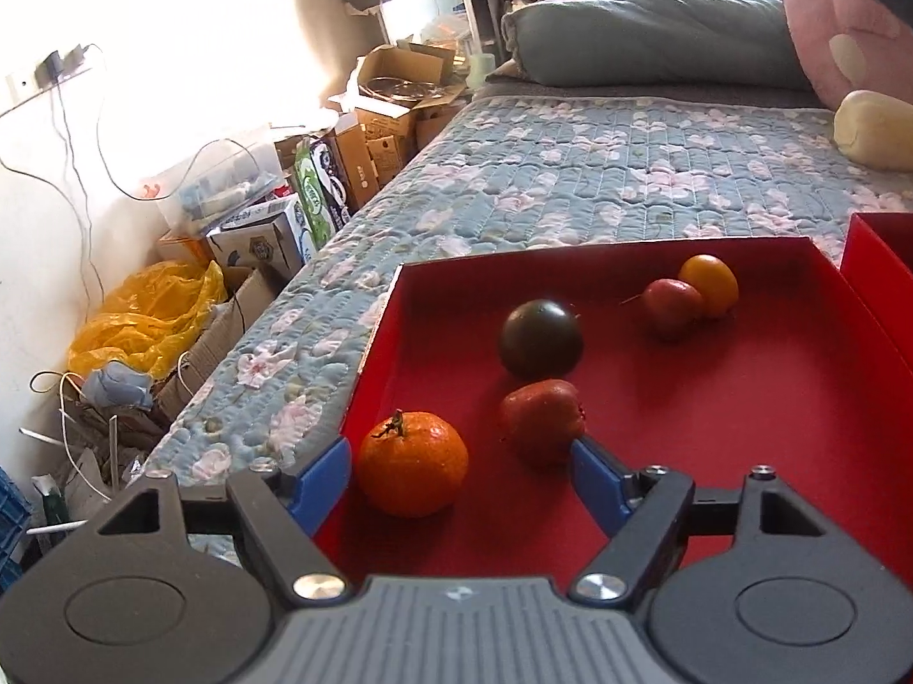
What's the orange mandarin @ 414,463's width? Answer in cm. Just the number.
4.0
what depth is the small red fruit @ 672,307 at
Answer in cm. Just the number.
21.2
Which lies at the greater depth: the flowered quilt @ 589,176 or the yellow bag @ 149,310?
yellow bag
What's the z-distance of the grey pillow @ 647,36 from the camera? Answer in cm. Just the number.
56.0
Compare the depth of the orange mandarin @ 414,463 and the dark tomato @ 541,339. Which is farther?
dark tomato
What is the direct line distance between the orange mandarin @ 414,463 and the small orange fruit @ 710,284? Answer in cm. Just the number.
16.9
